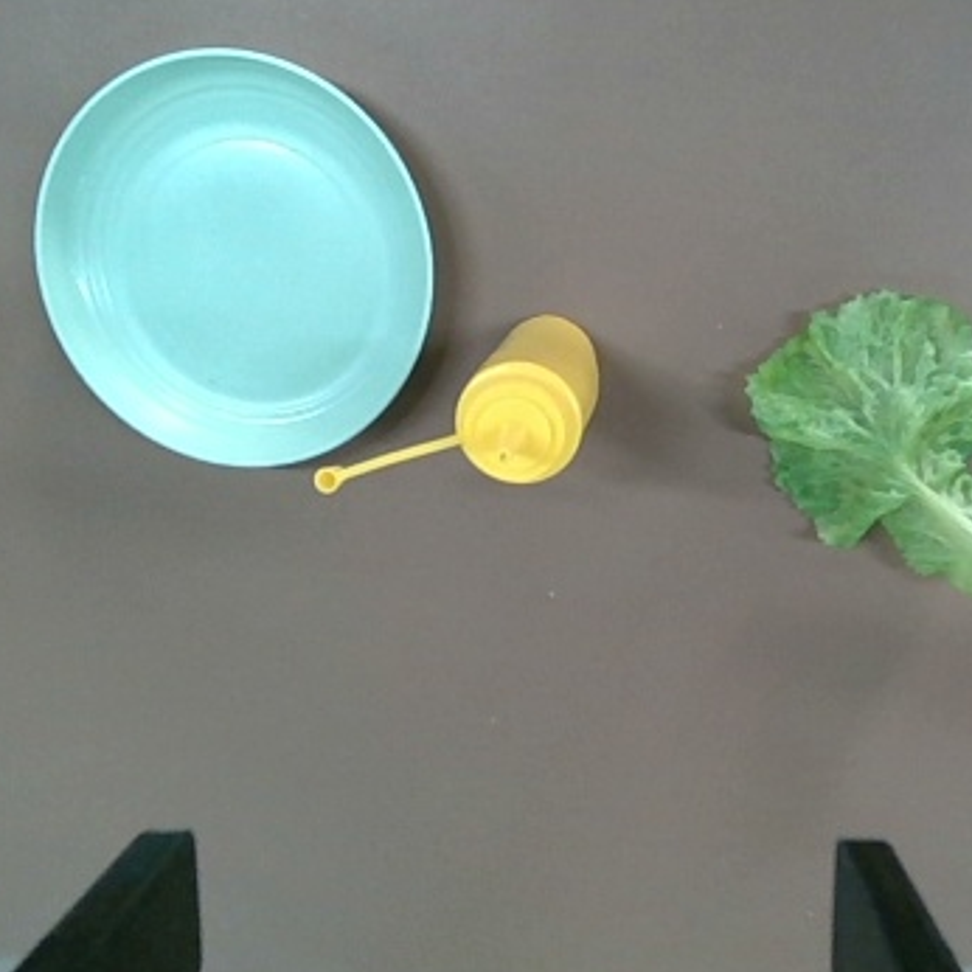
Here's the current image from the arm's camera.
Operator: In a mirrored copy of the camera image, which side of the green lettuce leaf would the yellow squeeze bottle at pixel <526, 400> appear on: right or left?
Robot: Right.
Operator: What sign is the green lettuce leaf's horizontal offset from centre if leftward counts as positive, negative or positive?
Robot: Negative.
